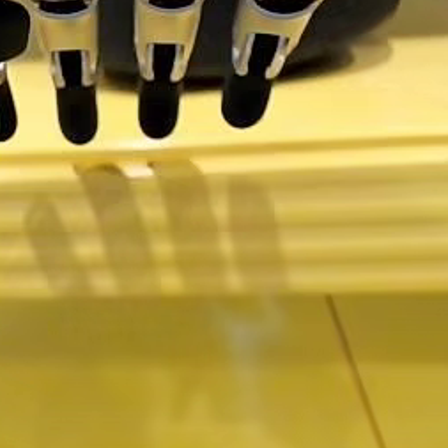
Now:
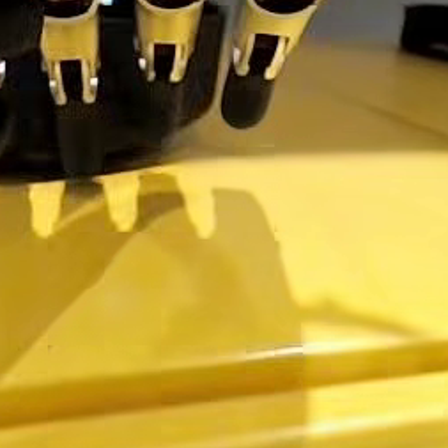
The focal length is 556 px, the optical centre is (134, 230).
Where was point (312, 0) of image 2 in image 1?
on the gripper
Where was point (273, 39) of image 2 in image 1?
on the gripper
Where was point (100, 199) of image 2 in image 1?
hidden
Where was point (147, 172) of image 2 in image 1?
hidden
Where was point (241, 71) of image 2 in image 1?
on the gripper
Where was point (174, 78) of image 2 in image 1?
on the gripper
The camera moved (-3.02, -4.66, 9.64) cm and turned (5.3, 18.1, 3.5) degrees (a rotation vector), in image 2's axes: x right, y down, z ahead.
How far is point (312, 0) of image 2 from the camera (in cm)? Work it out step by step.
In image 1: it moves with the camera, so can't triangulate
Depth by eye ~ 12.7 cm
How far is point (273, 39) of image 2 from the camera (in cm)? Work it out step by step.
In image 1: it moves with the camera, so can't triangulate
Depth by eye ~ 14.1 cm
